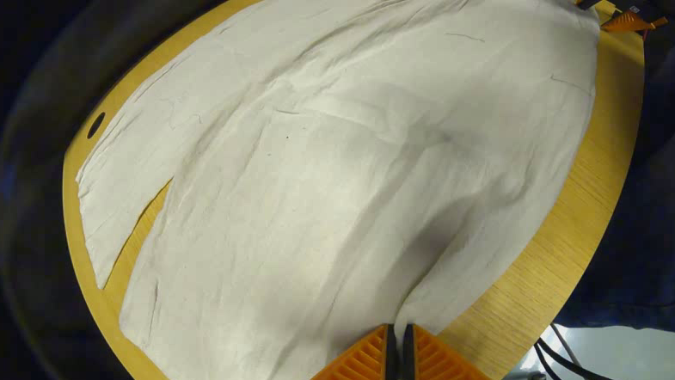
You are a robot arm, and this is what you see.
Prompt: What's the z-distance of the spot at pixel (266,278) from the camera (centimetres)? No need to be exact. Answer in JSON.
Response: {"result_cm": 15}

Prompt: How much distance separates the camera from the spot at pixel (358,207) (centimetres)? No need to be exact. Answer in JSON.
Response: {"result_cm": 15}

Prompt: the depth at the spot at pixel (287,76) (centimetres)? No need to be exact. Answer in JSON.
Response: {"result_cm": 20}

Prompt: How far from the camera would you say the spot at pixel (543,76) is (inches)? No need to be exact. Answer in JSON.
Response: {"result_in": 6}

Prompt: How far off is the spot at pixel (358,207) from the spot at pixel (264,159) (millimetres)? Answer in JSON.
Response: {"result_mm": 74}

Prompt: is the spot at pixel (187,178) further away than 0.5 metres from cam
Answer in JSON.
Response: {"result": false}

